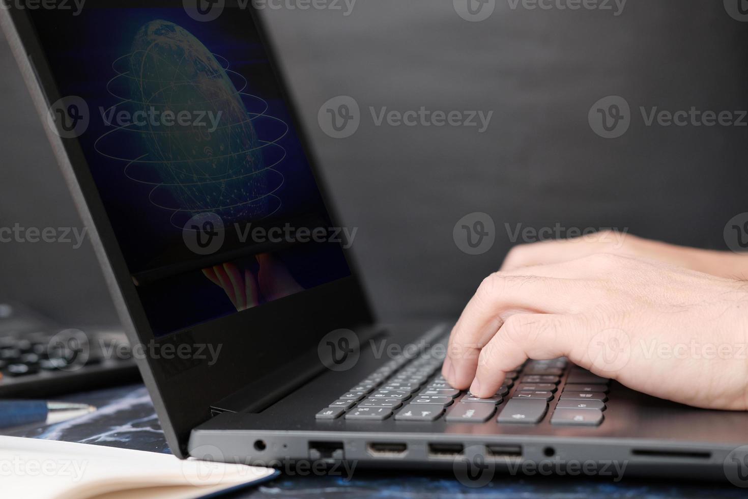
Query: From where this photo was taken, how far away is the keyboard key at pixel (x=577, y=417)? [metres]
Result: 0.353
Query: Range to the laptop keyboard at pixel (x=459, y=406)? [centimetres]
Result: 37.5
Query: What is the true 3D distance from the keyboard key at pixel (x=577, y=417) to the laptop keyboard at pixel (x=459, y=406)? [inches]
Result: 1.7
